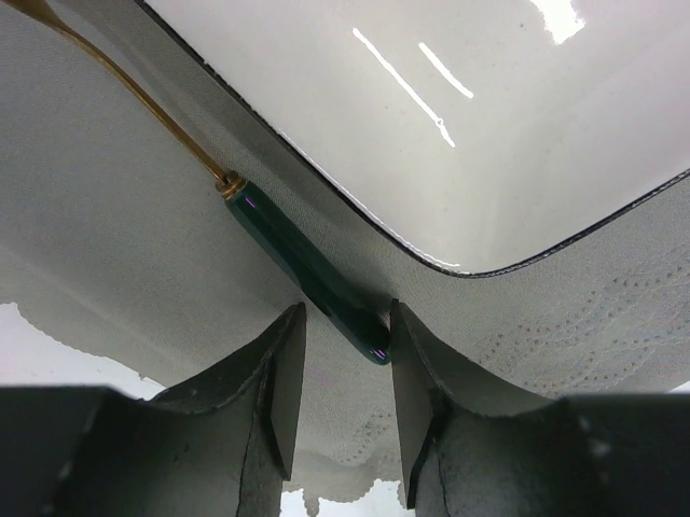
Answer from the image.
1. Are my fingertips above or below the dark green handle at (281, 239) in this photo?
The fingertips appear below the dark green handle at (281, 239) in the photo.
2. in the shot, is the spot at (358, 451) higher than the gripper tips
No.
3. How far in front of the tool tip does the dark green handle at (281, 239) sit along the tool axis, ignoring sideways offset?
Approximately 0.6 cm.
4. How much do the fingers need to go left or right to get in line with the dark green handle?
Should be 1.9 cm to the left.
